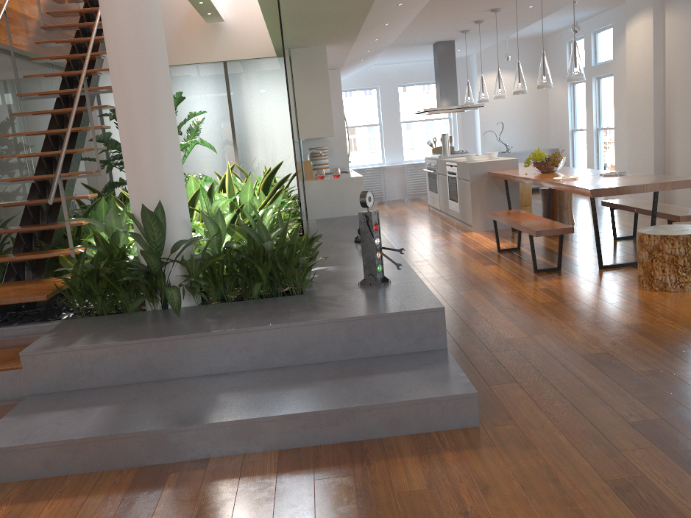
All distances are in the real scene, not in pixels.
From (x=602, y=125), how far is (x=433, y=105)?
3.42 m

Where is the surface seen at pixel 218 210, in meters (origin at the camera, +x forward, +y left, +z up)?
(3.93, 0.76, 0.29)

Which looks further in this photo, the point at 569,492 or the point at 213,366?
the point at 213,366

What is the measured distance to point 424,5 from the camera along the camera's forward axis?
22.1 ft

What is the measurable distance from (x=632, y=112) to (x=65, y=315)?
25.0 ft

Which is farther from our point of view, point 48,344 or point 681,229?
point 681,229

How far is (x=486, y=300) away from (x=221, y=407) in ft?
8.13

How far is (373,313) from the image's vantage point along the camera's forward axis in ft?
10.8

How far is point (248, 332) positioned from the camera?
3.23 meters

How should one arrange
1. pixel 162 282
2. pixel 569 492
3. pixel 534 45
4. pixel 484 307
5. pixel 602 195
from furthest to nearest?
pixel 534 45, pixel 602 195, pixel 484 307, pixel 162 282, pixel 569 492

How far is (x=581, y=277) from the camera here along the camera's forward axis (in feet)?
16.8

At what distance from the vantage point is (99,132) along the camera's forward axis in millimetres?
7748

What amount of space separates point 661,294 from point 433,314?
2082mm

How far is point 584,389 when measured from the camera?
119 inches

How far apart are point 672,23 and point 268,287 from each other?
6586 millimetres

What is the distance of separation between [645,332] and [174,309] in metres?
2.64

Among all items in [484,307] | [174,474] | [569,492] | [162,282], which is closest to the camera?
[569,492]

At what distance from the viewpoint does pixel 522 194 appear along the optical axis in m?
9.74

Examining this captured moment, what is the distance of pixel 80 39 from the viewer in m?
5.89

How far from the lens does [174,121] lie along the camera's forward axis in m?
3.77

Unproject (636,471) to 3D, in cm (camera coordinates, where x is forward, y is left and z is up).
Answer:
(229, -103, -75)

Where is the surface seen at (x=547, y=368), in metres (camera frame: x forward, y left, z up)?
(3.32, -1.03, -0.56)

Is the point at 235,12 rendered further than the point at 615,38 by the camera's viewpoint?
No
